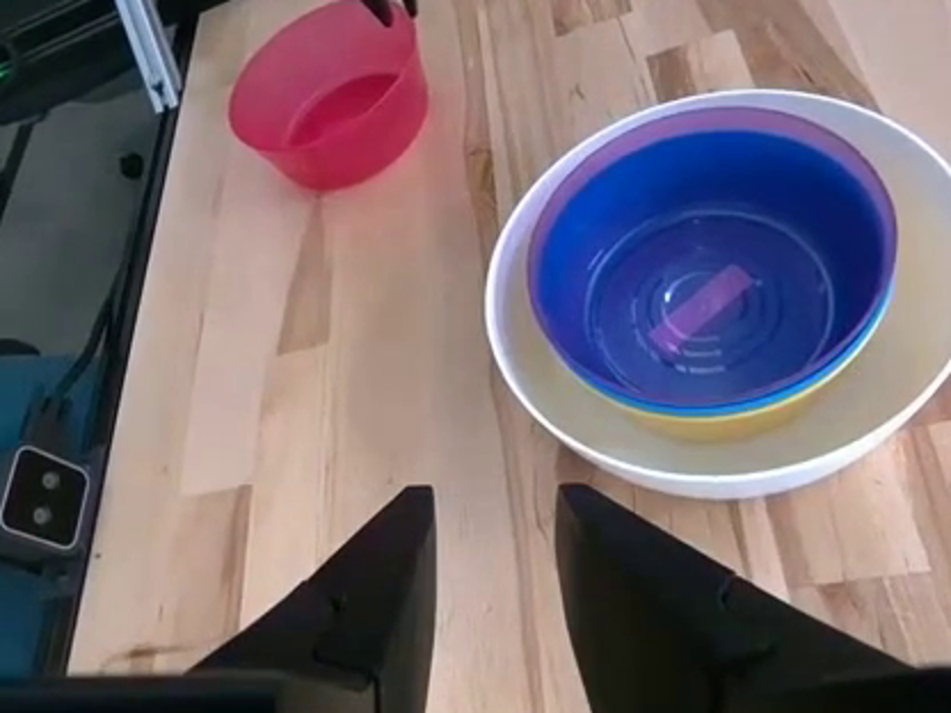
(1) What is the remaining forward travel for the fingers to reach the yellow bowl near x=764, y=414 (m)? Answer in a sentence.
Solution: The forward offset of the yellow bowl near x=764, y=414 from the gripper's fingertips along the gripper's pointing direction is 0.108m.
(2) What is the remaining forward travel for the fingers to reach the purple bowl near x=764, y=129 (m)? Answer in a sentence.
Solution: The forward offset of the purple bowl near x=764, y=129 from the gripper's fingertips along the gripper's pointing direction is 0.189m.
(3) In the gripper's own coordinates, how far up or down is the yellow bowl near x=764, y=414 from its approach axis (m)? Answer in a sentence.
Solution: The up/down move of the end effector in its own frame that lines it up with the yellow bowl near x=764, y=414 is 0.029m down.
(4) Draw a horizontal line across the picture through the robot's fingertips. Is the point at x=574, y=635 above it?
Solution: Nope.
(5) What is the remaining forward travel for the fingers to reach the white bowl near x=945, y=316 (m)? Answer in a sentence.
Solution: The forward offset of the white bowl near x=945, y=316 from the gripper's fingertips along the gripper's pointing direction is 0.115m.
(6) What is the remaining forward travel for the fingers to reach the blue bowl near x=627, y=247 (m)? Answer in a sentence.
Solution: The forward offset of the blue bowl near x=627, y=247 from the gripper's fingertips along the gripper's pointing direction is 0.201m.
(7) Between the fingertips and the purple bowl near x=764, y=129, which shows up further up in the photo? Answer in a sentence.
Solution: In the photo, the purple bowl near x=764, y=129 appears further up.
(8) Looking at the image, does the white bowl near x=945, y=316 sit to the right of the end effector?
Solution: yep
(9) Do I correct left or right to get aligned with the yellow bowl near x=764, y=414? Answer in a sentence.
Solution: With respect to the fingers, the yellow bowl near x=764, y=414 is located on the right.
